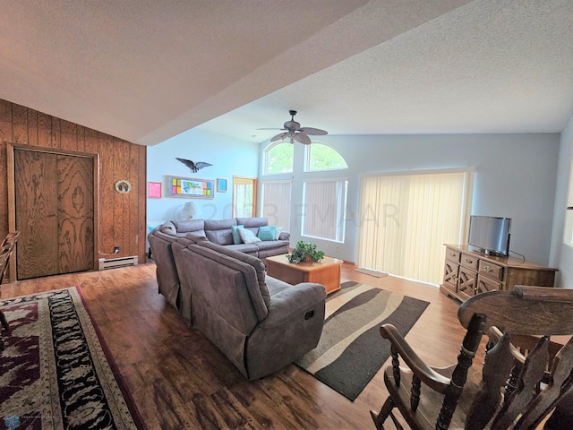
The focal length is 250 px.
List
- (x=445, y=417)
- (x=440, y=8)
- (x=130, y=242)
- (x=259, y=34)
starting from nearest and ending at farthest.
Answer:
(x=445, y=417) → (x=440, y=8) → (x=259, y=34) → (x=130, y=242)

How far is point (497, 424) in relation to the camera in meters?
0.74

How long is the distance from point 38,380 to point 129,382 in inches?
23.5

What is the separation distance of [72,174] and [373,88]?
15.0ft

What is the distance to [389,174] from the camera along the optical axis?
466 cm

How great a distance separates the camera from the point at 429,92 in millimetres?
2418

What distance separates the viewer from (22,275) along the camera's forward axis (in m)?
3.69

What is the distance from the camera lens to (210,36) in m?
1.45

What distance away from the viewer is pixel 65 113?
3.38 meters

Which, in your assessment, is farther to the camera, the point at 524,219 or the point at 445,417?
the point at 524,219

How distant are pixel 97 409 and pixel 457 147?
501cm

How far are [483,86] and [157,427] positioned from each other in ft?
11.1

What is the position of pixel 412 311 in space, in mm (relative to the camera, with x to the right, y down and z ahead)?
(1528, 1169, 3057)

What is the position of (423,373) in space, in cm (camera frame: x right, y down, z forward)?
(50, 57, 91)

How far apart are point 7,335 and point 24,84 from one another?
8.11 feet

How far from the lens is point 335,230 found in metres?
5.71

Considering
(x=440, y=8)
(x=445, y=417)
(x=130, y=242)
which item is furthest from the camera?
(x=130, y=242)

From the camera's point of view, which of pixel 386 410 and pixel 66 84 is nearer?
pixel 386 410

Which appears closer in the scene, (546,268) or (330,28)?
(330,28)

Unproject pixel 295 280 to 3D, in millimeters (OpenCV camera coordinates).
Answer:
(118, 909, 3479)

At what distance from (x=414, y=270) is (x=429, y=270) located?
0.25m

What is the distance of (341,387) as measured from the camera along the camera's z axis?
5.77ft

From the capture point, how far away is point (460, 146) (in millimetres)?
3889
